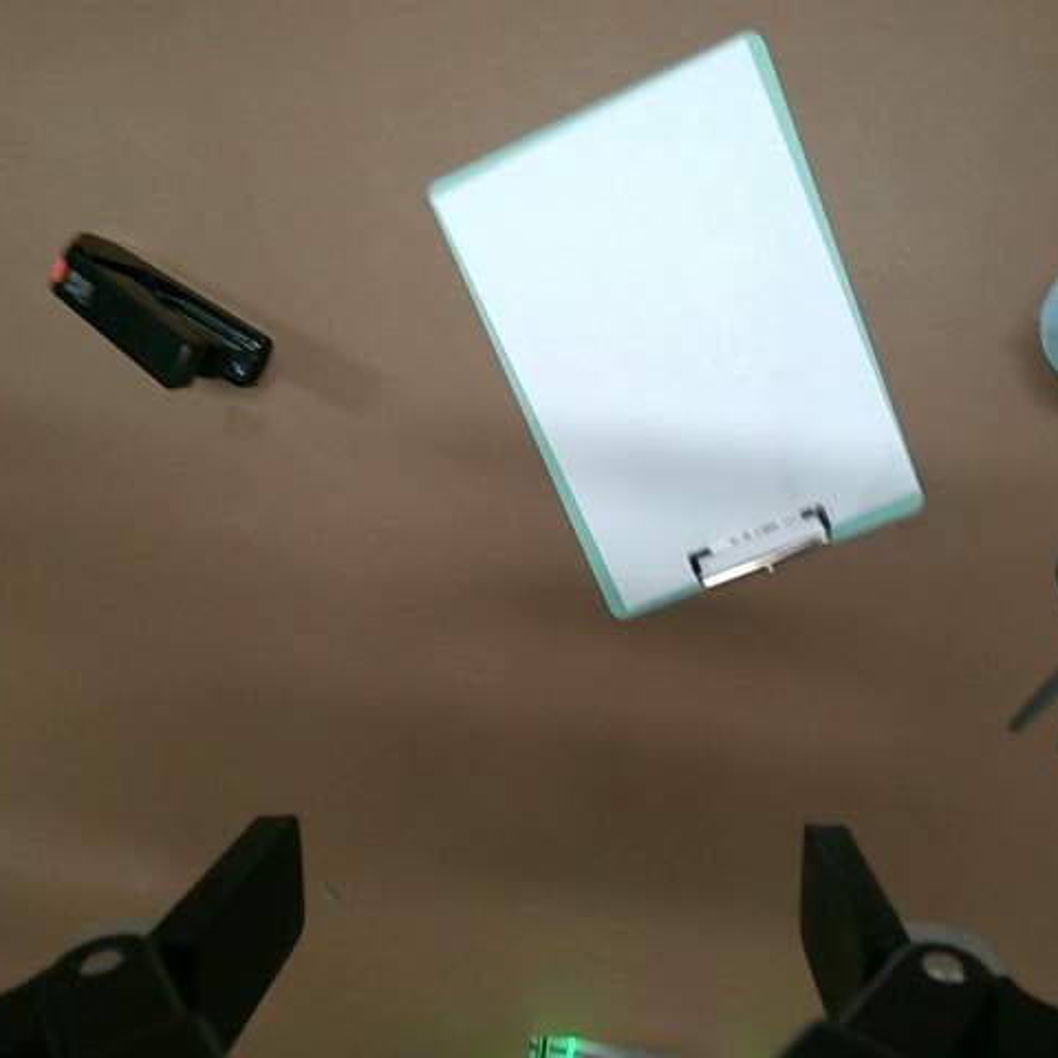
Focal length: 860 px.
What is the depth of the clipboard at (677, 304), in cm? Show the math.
Actual span ≈ 30.6 cm
Edge pixels: (591, 107), (788, 555)
Apparent span = sqrt((788 - 591)^2 + (555 - 107)^2) = 489 px
Distance = focal length * actual span / apparent span = 860 * 30.6 / 489 = 53.8 cm
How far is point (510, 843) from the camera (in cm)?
64.8
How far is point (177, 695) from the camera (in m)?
0.643
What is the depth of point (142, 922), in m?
0.700
